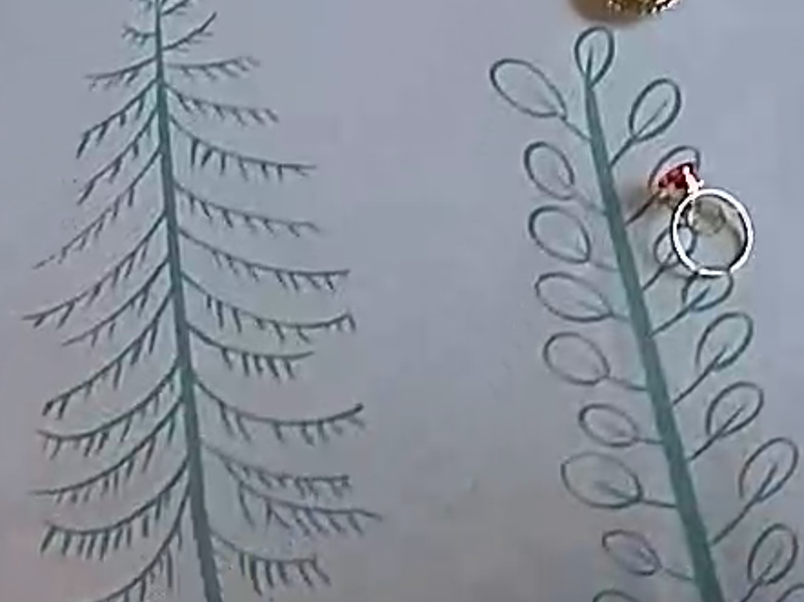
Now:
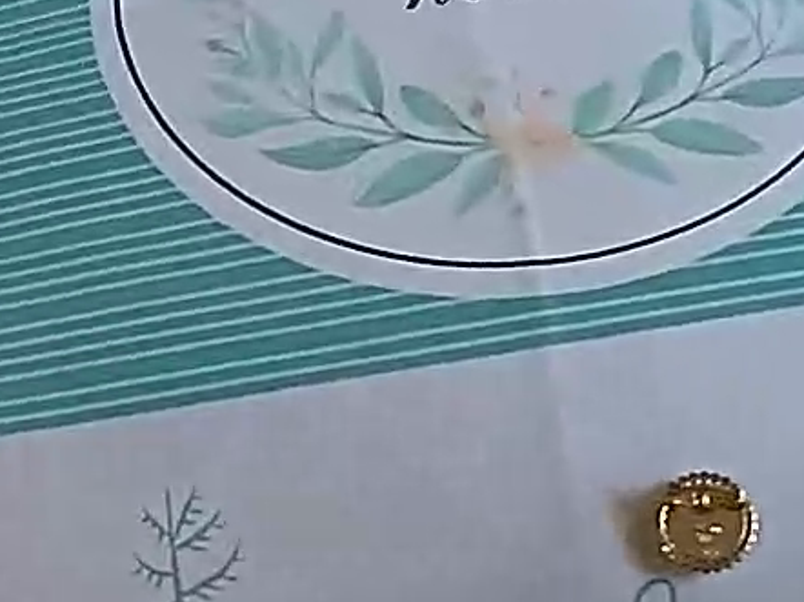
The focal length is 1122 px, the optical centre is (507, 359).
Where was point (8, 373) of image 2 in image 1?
out of view
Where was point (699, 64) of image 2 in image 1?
out of view
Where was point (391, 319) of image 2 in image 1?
out of view
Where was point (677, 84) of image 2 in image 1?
out of view
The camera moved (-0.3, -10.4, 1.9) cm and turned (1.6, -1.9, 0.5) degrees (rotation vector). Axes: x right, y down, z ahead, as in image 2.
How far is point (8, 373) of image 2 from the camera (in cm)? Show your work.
Match in image 1: out of view, so can't triangulate
Depth by eye ~ 22.3 cm
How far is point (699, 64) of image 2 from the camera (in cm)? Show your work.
Match in image 1: out of view, so can't triangulate
Depth by eye ~ 24.4 cm
